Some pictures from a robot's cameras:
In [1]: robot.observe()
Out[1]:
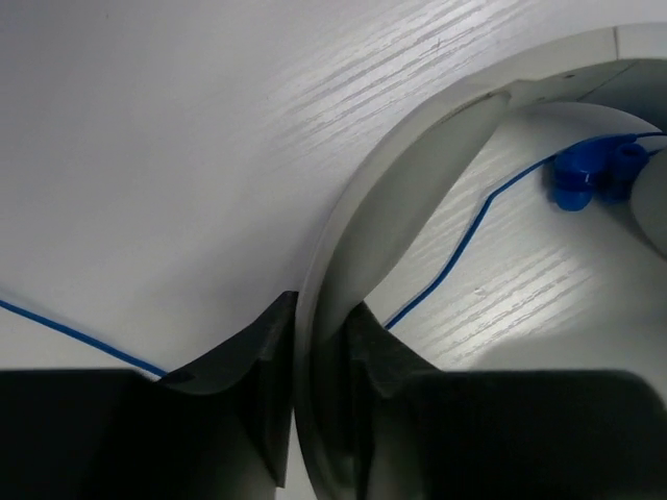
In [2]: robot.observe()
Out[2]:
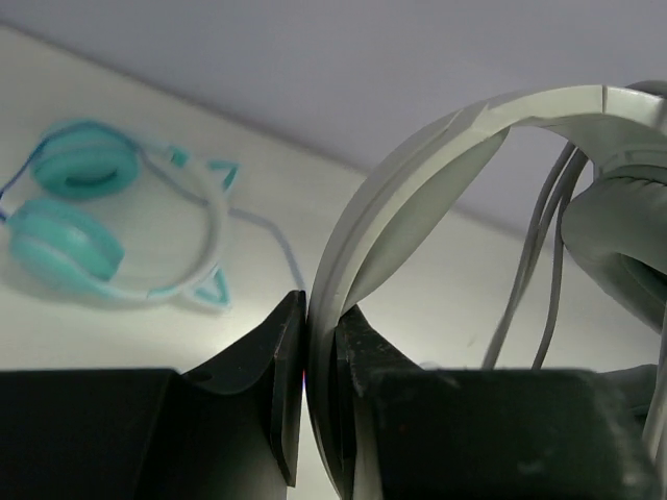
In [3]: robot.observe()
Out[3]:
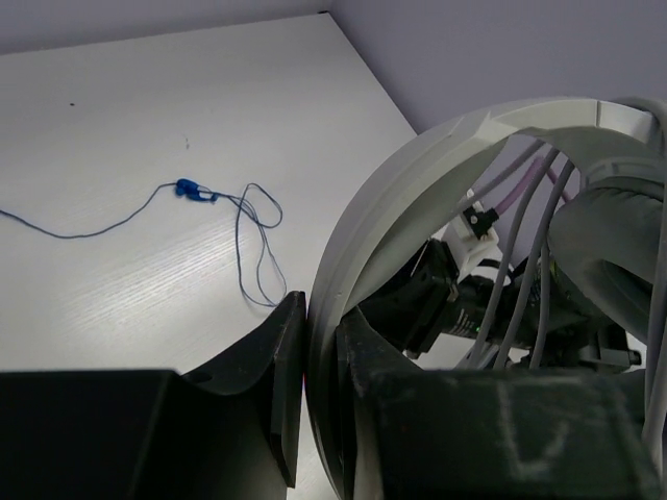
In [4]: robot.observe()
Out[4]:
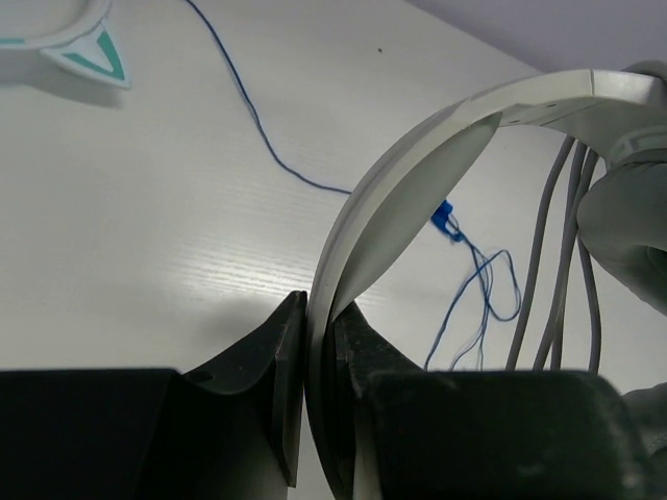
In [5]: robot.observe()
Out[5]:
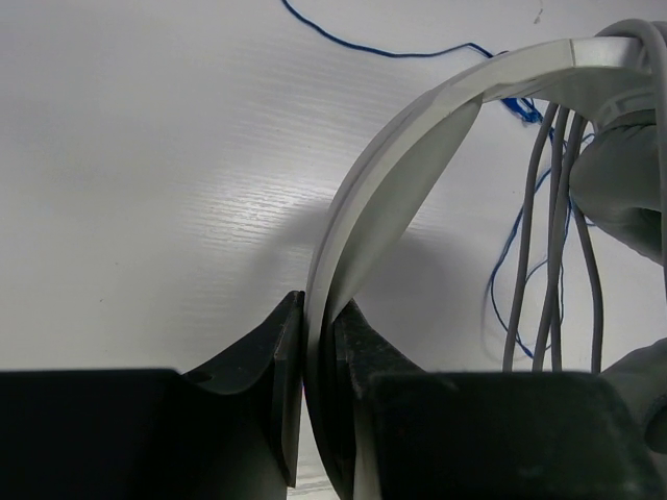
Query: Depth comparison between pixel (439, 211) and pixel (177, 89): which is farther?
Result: Pixel (439, 211).
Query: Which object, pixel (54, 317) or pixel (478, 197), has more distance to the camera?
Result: Pixel (478, 197).
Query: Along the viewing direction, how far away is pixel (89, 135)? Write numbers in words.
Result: Nineteen centimetres.
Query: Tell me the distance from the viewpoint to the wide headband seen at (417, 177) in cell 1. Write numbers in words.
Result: Eleven centimetres.
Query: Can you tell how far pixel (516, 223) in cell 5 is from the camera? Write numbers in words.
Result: Twenty-eight centimetres.
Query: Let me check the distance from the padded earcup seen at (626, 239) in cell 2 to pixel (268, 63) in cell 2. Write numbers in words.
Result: Forty centimetres.
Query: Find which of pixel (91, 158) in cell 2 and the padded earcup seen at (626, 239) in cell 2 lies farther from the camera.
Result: Pixel (91, 158) in cell 2.
